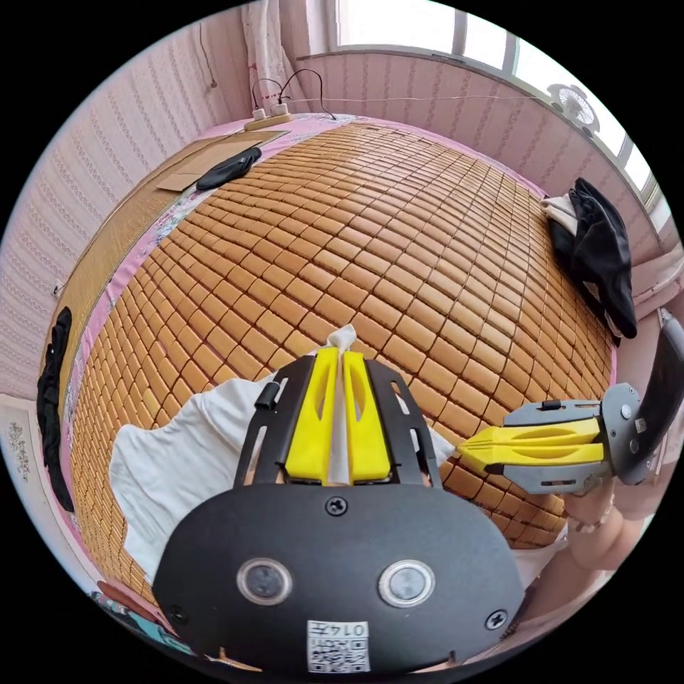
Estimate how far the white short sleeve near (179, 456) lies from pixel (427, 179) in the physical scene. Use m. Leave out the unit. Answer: 0.540
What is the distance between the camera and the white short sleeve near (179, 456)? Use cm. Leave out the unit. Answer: 14.9
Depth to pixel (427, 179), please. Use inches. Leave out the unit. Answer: 10.5
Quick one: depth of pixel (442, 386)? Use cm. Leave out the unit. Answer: 16.5
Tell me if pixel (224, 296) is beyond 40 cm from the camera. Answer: no
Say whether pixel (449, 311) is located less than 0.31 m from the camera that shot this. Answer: yes
